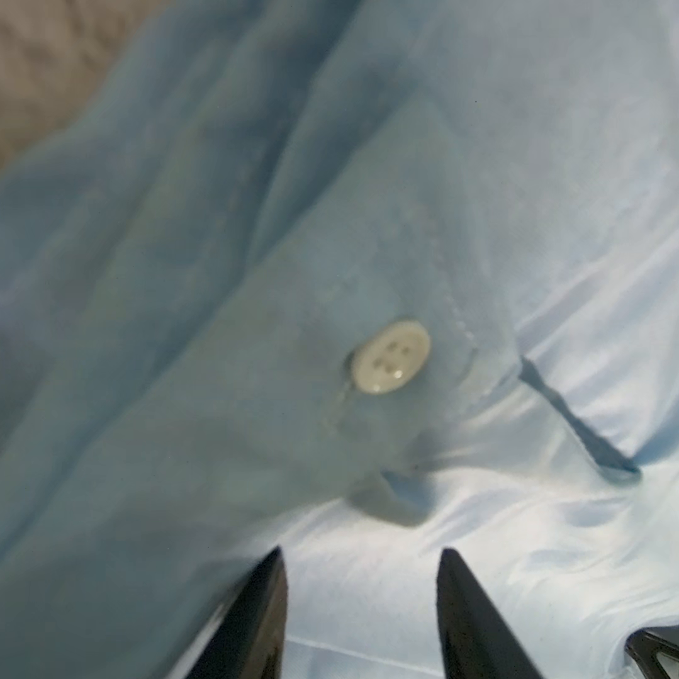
Relative to my fingers, the cloth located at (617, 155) is on my right.
The gripper's remaining advance to be level with the cloth is 1.8 centimetres.
To aim directly at the cloth, the end effector must shift, in its own camera frame, up.
